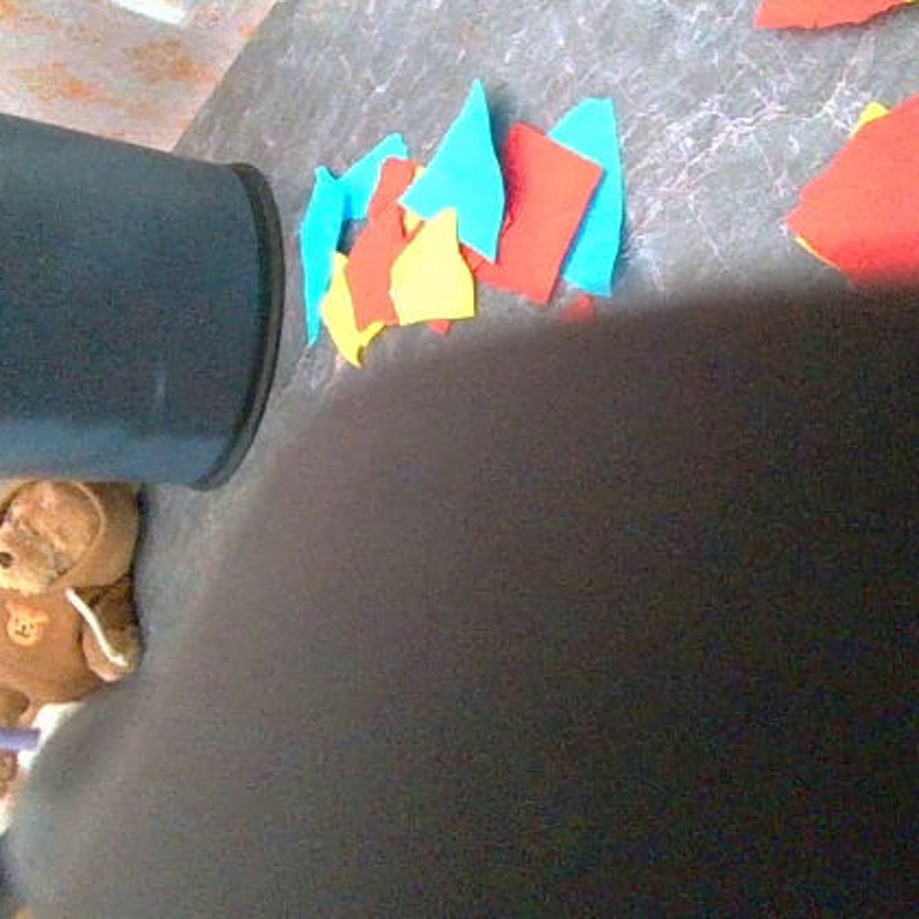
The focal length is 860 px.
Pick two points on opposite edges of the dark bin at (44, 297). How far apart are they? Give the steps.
Physical span ≈ 20.1 cm
Edges: (35, 475), (48, 128)
Span in pixels = √((48 − 35)² + (475 − 128)²) = 347 px
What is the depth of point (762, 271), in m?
0.260
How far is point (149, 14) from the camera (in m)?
0.603
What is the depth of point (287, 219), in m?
0.533
